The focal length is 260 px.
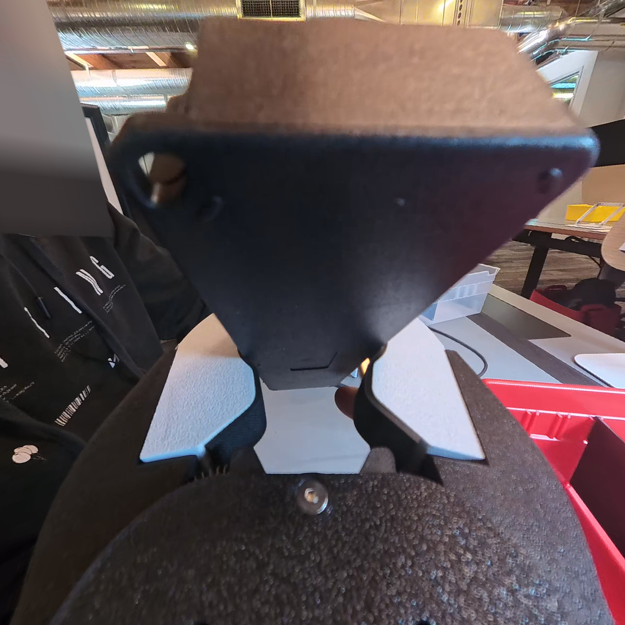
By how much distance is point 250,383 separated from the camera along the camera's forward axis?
7.8 centimetres

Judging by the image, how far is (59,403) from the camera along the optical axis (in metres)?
0.246

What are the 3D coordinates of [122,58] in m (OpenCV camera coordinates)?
(-2.880, -3.850, 3.969)

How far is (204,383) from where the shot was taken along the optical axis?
0.254ft

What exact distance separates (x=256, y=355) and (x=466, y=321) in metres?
0.572

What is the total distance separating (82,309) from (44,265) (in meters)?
0.057

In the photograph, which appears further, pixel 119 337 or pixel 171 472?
pixel 119 337

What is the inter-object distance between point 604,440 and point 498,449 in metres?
0.245

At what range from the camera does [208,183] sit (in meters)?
0.033

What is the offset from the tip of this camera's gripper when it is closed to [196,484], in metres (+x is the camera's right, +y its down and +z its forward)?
(-0.022, 0.042, -0.093)

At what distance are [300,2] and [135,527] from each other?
4.107 metres

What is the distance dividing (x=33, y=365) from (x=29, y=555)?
0.149m

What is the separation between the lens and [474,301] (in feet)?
1.816

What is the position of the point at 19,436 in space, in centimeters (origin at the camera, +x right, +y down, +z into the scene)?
(-23.2, 9.8, 20.7)

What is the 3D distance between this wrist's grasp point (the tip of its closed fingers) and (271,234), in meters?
0.103

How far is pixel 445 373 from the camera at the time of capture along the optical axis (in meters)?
0.081

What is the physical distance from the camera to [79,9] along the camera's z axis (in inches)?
102.83

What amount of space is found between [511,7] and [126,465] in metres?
5.064

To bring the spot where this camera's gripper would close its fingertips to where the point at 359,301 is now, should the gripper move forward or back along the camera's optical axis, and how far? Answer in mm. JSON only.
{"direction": "back", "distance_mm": 83}

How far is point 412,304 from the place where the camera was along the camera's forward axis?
6.3 cm

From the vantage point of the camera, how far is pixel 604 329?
161.0 centimetres

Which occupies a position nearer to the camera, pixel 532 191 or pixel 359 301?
pixel 532 191

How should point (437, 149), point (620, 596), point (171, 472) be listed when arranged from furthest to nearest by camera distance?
point (620, 596), point (171, 472), point (437, 149)

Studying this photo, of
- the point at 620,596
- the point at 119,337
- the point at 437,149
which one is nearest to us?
the point at 437,149

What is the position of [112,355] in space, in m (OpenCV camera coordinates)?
(-0.249, 0.053, 0.326)

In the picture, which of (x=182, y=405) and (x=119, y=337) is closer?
(x=182, y=405)

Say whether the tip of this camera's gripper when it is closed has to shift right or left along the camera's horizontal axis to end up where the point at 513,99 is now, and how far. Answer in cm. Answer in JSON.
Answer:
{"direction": "right", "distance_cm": 2.7}
